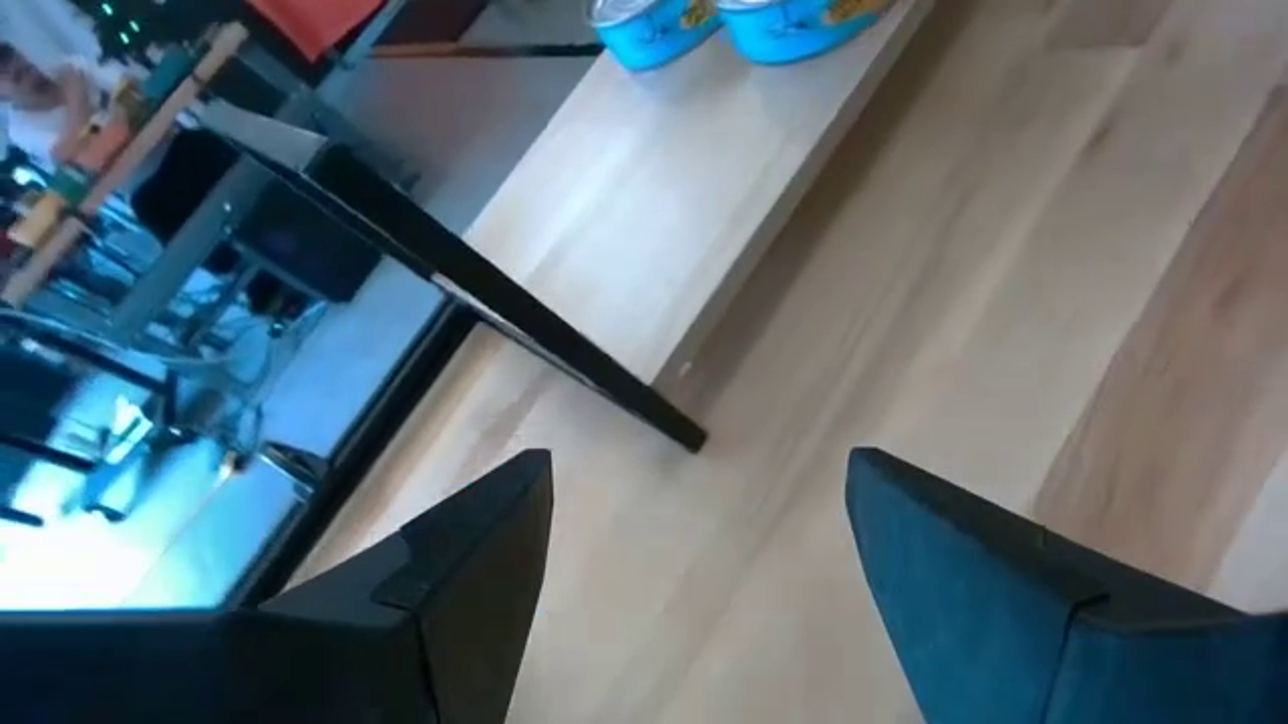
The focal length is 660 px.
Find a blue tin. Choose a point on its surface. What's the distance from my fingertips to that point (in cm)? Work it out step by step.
Where the fingertips would meet: pixel (708, 482), depth ≈ 11.0 cm
Blue tin: pixel (651, 31), depth ≈ 33.2 cm
Ahead = object depth - fingertip depth = 33.2 - 11.0 = 22.2 cm
Right of the fingertips ≈ -0.9 cm
Down from the fingertips ≈ -19.2 cm
Distance = √(ahead² + right² + down²) = √(22.2² + (-0.9)² + (-19.2)²) = 29.4 cm
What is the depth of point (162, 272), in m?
2.414
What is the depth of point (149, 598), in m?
2.272
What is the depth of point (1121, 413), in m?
0.192
